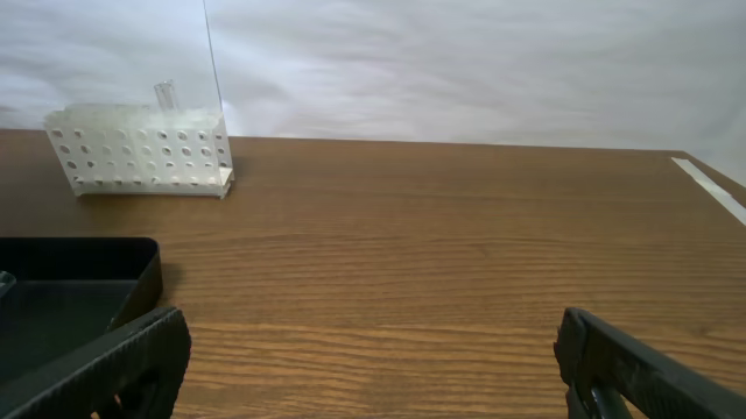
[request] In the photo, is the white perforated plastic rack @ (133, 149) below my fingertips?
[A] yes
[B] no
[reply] B
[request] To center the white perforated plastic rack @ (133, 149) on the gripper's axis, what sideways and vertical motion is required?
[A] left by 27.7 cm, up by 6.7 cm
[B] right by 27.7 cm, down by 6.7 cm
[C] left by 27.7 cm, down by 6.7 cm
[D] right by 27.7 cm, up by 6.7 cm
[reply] C
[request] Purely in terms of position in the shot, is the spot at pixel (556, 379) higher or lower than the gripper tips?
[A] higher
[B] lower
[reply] B
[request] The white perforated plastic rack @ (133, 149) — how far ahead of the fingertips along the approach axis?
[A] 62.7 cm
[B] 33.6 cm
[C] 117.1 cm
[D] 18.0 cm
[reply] B
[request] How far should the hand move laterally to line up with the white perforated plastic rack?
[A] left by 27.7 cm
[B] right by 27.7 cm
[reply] A
